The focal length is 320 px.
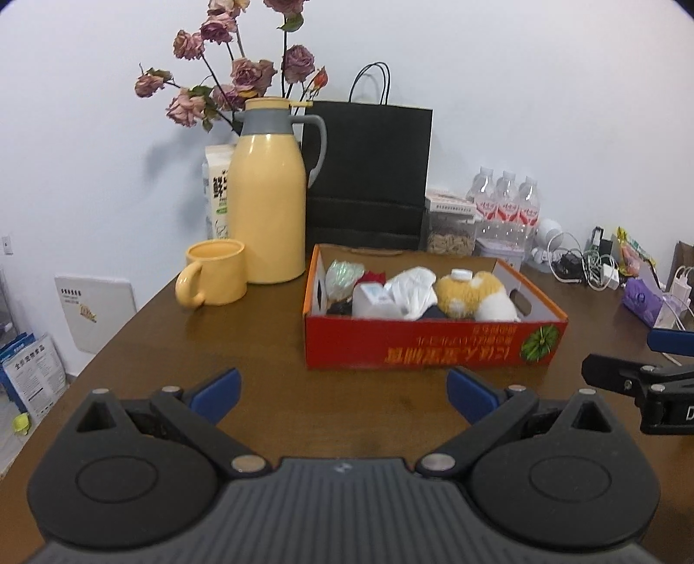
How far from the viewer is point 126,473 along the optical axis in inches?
1.82

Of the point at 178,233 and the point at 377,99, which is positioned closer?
the point at 377,99

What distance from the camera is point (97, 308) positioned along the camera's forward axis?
0.90 m

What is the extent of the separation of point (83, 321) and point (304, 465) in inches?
51.93

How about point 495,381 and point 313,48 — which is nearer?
point 495,381

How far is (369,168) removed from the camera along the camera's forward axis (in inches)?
24.24

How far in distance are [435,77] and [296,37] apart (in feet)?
1.10

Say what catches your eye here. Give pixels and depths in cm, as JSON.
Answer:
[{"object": "red cardboard box", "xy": [433, 343], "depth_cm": 34.2}]

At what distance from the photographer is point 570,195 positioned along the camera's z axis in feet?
2.31

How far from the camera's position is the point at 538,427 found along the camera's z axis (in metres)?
0.08

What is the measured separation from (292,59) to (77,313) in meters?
1.14

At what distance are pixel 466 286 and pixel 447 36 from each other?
2.016 ft

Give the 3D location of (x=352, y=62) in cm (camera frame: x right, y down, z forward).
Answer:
(1.9, -51.6, 60.9)

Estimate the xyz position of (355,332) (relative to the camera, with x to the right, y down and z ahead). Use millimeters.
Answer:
(11, 45, 332)

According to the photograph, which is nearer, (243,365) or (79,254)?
(243,365)

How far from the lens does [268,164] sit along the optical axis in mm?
477

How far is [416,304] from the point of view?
0.39 m

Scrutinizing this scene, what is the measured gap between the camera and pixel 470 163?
69.8cm
